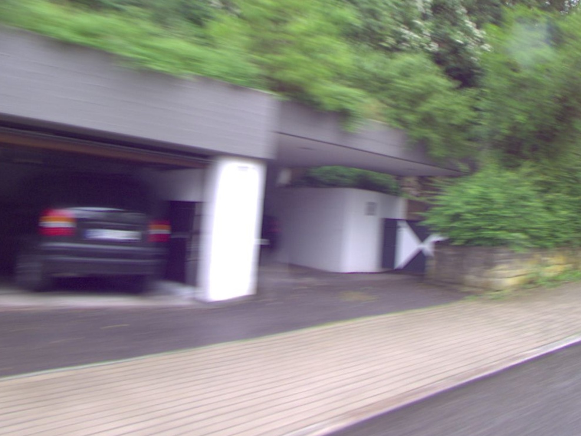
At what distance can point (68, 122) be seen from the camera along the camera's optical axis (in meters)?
6.26

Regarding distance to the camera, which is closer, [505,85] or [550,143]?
[505,85]

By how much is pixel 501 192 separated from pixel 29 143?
7.33m

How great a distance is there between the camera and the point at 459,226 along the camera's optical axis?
10254mm

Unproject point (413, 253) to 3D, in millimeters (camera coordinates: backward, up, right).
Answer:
(-12203, -719, 2544)

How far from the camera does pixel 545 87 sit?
31.0 feet

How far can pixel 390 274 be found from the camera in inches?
457

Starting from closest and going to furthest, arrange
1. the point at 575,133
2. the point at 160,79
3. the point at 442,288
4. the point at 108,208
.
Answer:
the point at 160,79 → the point at 108,208 → the point at 442,288 → the point at 575,133

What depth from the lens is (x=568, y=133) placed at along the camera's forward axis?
10553 millimetres

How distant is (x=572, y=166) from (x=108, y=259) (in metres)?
8.70

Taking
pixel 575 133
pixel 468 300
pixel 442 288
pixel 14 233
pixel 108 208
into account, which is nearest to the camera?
pixel 108 208

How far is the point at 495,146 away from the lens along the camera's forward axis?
11514mm

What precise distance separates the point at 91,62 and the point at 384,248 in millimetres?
7773

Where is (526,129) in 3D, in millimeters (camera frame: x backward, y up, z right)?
(-10151, 1471, 4089)

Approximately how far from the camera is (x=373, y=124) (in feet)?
31.5

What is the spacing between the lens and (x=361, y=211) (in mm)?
12128

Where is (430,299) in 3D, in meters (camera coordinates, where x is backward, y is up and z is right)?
(-8.87, -1.18, 2.10)

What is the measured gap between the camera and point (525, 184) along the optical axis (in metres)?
10.2

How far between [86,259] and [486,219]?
21.0 feet

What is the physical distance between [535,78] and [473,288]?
361 cm

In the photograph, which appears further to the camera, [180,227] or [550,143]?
[550,143]

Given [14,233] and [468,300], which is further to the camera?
[468,300]

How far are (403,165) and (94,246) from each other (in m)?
6.89
